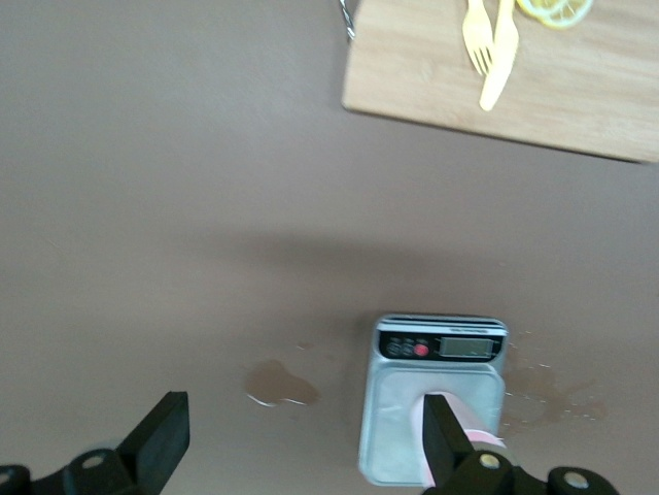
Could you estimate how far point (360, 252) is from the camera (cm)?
The depth is 42.0 cm.
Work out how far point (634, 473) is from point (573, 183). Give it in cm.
Approximately 39.6 cm.
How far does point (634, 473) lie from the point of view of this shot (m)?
I'd say 0.514 m.
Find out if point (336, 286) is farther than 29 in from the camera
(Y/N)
N
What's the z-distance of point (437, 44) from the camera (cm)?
36.7 cm, roughly.
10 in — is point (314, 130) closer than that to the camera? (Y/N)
N
